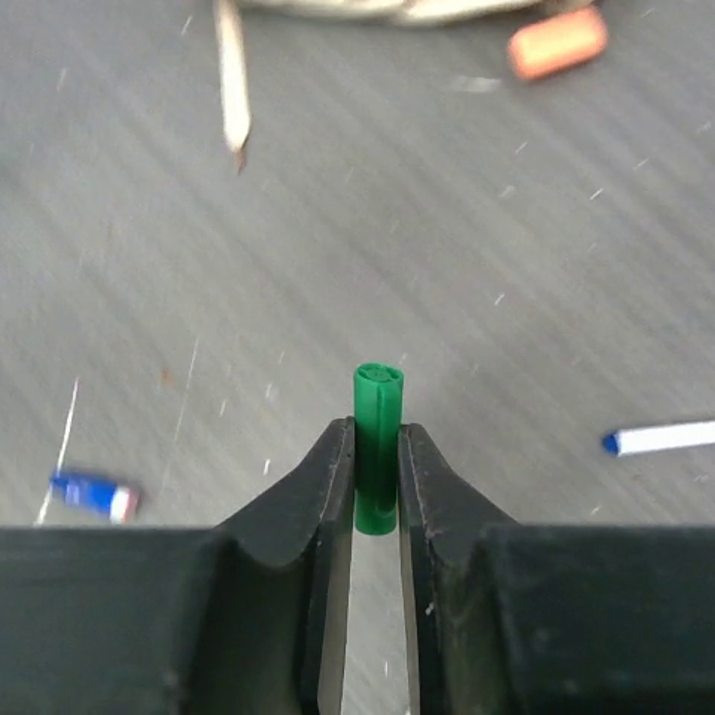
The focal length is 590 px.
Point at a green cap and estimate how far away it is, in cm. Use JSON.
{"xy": [379, 383], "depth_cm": 13.6}
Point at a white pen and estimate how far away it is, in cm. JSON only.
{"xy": [639, 440], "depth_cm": 24.9}
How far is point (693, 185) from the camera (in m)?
0.278
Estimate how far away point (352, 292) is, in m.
0.279
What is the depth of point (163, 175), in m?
0.298
